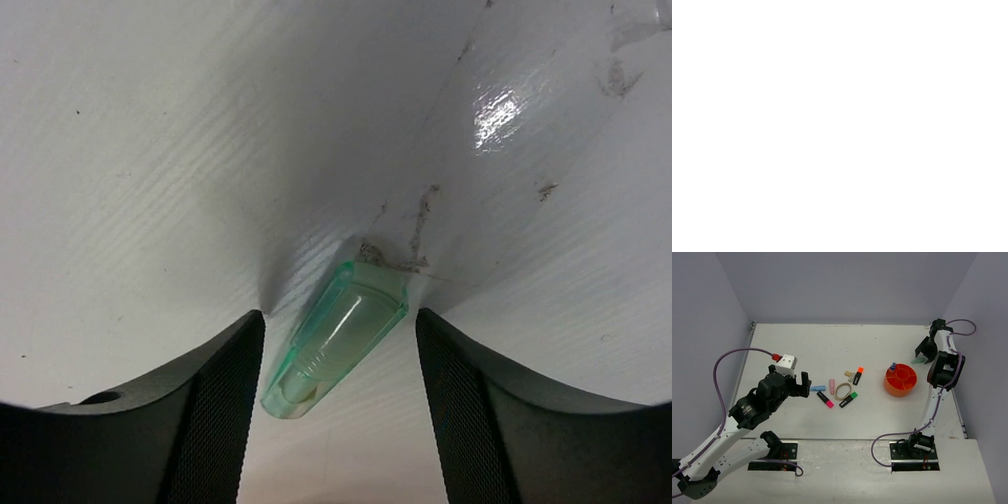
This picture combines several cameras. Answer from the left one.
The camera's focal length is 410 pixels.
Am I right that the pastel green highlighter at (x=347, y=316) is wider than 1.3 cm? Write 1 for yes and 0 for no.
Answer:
1
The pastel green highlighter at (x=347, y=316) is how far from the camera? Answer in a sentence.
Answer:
From where the picture was taken, the pastel green highlighter at (x=347, y=316) is about 137 mm away.
